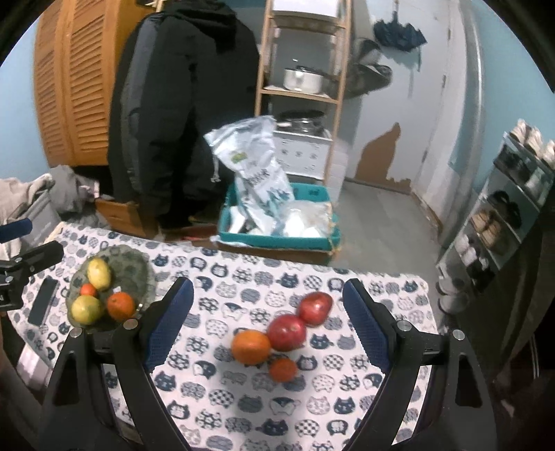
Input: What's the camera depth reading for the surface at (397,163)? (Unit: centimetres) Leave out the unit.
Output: 147.3
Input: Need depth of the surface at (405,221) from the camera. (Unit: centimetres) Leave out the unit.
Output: 131.0
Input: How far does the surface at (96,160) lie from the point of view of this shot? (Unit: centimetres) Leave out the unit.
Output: 68.9
